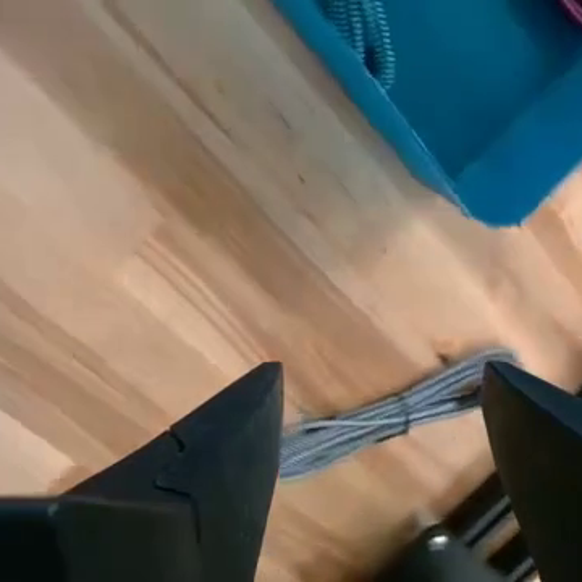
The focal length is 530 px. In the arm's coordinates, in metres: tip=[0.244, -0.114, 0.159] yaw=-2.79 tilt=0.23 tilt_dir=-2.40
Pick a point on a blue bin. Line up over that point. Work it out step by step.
Blue bin: pixel (516, 89)
Going straight down, the gripper lands at: (291, 239)
Gap right in the image ≈ 0.121 m
Gap up in the image ≈ 0.076 m
Image right, in the arm's axes = (cos(yaw), sin(yaw)) = (cos(-2.79), sin(-2.79)) = (-0.939, -0.344)
Image up, in the arm's axes = (-sin(yaw), cos(yaw)) = (0.344, -0.939)
Move = gap right * image right + gap up * image up = 0.121 * (-0.939, -0.344) + 0.076 * (0.344, -0.939) = (-0.087, -0.113) m
Goal = tip + move = (0.244, -0.114) + (-0.087, -0.113) = (0.157, -0.227) m
Distance to move = sqrt((-0.087)^2 + (-0.113)^2) = 0.143 m
Lined up before the move (within 0.02 m)? 0.143 >= 0.02, so no
